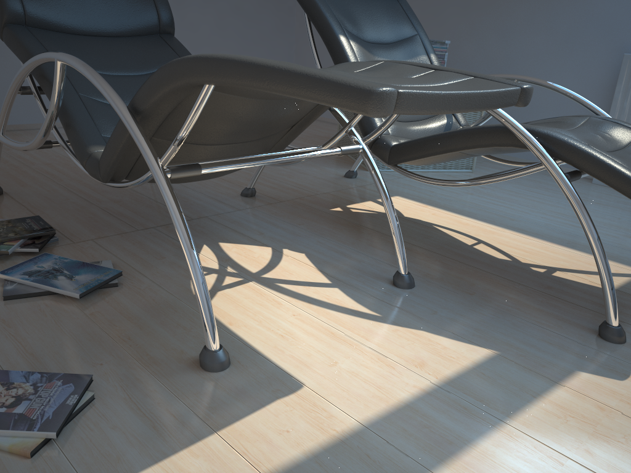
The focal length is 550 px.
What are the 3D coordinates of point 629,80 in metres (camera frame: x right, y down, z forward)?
(1.88, -0.93, 3.27)

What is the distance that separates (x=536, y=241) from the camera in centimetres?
236

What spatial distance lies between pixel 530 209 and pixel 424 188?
0.57 metres

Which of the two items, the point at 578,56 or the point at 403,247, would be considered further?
the point at 578,56

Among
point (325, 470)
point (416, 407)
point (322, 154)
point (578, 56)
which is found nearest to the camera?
point (325, 470)

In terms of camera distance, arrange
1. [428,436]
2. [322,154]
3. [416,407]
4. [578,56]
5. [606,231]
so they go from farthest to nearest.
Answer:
1. [578,56]
2. [606,231]
3. [322,154]
4. [416,407]
5. [428,436]

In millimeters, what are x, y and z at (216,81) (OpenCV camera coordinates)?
(-213, -334, 1177)

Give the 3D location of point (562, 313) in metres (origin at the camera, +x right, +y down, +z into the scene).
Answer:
(0.78, 0.24, 1.72)

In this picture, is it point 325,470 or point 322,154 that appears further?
point 322,154

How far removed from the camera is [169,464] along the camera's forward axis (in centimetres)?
102

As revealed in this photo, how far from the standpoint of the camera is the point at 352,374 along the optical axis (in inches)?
52.4

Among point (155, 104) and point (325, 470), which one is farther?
point (155, 104)

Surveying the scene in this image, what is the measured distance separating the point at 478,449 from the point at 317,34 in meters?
4.67

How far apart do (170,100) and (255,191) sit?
1.35 meters

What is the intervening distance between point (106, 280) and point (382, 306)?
0.85 meters

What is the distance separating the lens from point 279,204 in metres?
2.62

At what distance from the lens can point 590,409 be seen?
1.26 m

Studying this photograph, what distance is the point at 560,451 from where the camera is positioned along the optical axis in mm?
1124

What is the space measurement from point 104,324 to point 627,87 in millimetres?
3245

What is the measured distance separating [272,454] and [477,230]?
168 cm

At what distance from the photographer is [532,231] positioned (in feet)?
8.16

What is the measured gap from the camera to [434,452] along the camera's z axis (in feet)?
3.59

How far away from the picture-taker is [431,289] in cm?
182
